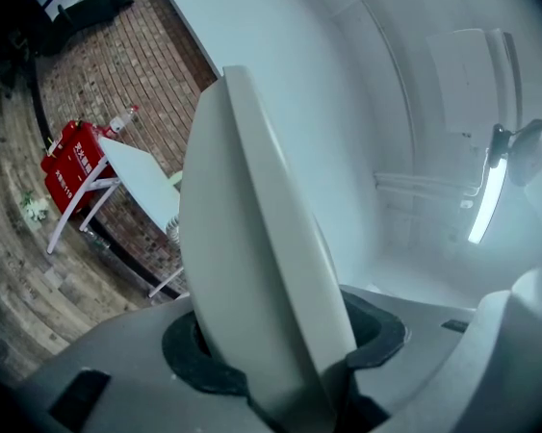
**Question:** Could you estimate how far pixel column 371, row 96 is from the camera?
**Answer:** 4.1 feet

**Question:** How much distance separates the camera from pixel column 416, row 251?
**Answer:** 6.7 feet

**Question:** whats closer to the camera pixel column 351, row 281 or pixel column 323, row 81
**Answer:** pixel column 323, row 81

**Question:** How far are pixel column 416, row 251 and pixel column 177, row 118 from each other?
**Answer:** 13.1 feet

